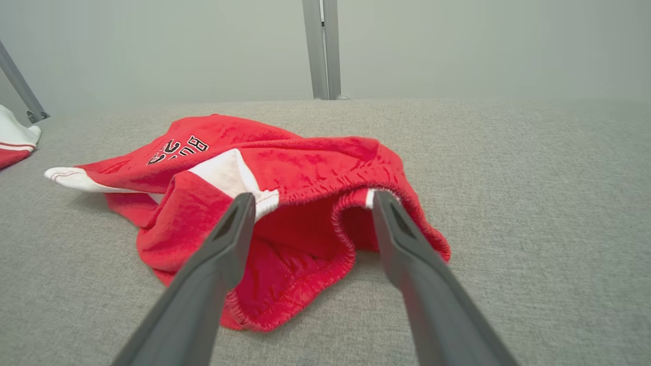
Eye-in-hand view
Input: In the actual world, the garment at pixel (292, 202) is how far from point (606, 111)? A rough figure will do.
Output: It's about 40 centimetres.
Input: Out of the garment at pixel (292, 202) and point (361, 76), which one is the farther away?
Output: It would be point (361, 76).
Input: Check whether the distance from the camera to point (220, 202) is below 30 centimetres.
Output: yes
Input: What distance separates point (337, 9) from the camera? A rough figure will do.
Output: Approximately 63 centimetres.
